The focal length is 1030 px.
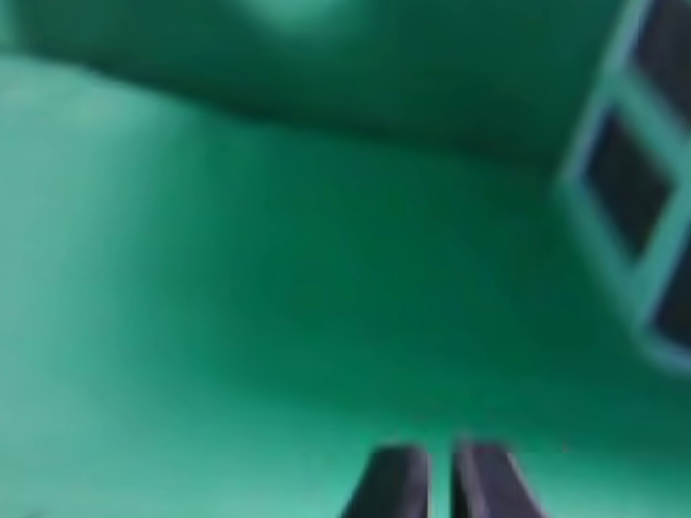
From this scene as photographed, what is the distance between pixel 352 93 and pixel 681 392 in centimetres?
31.6

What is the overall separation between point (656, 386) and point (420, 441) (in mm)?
167

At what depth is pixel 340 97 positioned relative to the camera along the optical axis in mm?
740

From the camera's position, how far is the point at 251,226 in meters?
0.597

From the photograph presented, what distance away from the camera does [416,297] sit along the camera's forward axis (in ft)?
1.901

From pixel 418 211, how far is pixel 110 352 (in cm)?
25.7

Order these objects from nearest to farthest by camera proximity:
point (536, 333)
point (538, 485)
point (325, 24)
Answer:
point (538, 485)
point (536, 333)
point (325, 24)

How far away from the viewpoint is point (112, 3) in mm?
686

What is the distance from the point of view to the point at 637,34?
700 millimetres

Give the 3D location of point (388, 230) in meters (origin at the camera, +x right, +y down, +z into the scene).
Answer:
(0.027, -0.018, 0.636)

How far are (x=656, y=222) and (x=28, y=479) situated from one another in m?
0.379

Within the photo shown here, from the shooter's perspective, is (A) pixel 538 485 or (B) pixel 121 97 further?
(B) pixel 121 97

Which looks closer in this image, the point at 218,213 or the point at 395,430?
the point at 395,430

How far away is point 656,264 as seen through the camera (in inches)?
23.12

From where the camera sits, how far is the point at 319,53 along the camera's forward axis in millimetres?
721

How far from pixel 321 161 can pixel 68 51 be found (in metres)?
0.181

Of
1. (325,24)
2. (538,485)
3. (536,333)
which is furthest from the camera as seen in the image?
(325,24)

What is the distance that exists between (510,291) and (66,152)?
270mm

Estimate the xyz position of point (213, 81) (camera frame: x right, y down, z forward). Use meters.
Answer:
(-0.090, -0.122, 0.721)

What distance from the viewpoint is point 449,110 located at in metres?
0.757

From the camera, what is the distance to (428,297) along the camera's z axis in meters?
0.583

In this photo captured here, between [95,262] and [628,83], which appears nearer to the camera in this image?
[95,262]

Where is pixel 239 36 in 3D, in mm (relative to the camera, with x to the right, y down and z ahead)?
(-71, -150, 708)
